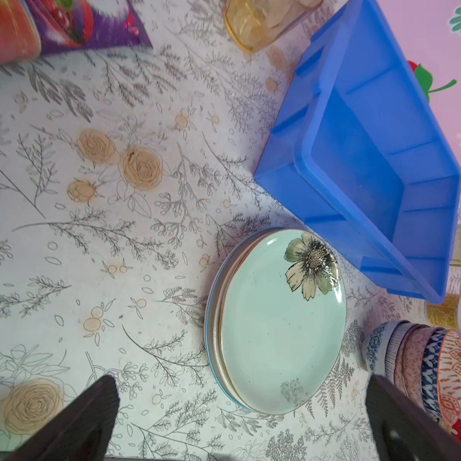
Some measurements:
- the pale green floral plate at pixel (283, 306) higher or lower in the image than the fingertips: Higher.
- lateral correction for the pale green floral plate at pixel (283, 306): Right.
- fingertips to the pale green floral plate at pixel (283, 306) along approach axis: 0.19 meters.
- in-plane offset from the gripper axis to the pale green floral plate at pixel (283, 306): 0.05 meters right; 0.12 meters down.
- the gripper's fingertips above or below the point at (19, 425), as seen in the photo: Above.
